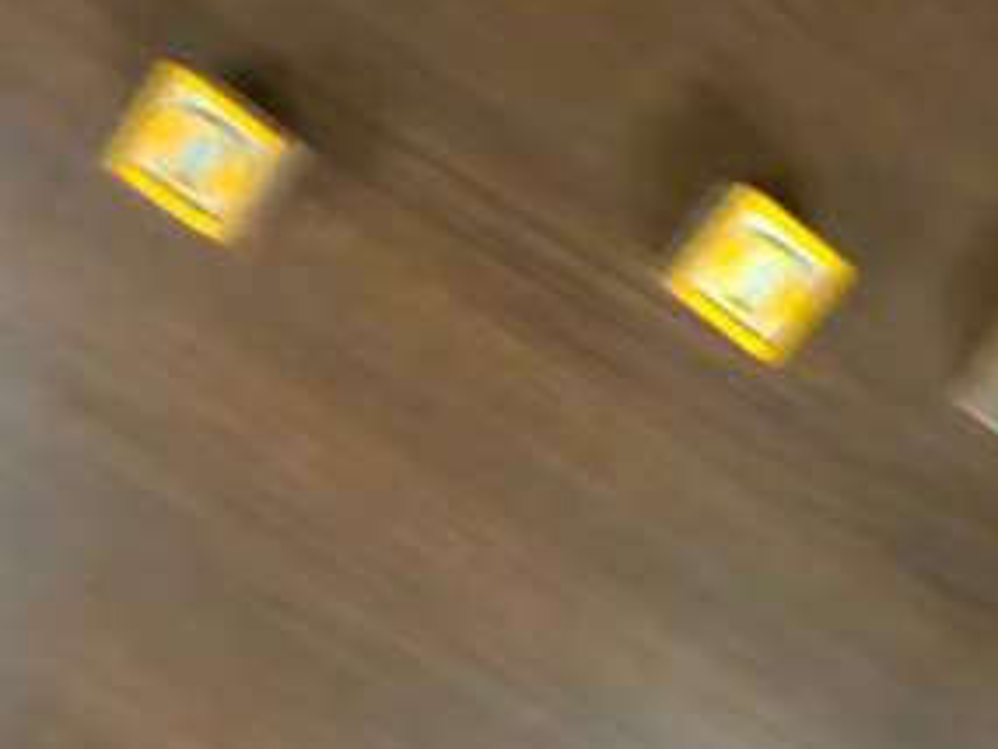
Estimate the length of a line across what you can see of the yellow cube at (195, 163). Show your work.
True size ≈ 3.2 cm
Endpoints: (165, 210), (238, 100)
Size in the image = sqrt((238 - 165)^2 + (210 - 100)^2) = 132 px
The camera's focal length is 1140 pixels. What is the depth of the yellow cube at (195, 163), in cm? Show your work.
Depth = focal length * true size / size in the image = 1140 * 3.2 / 132 = 27.6 cm
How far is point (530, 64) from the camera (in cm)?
29.1
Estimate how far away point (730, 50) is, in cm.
28.6
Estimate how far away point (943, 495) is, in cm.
31.3
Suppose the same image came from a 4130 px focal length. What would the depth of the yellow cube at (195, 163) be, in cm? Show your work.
Depth = focal length * true size / size in the image = 4130 * 3.2 / 132 = 100.1 cm
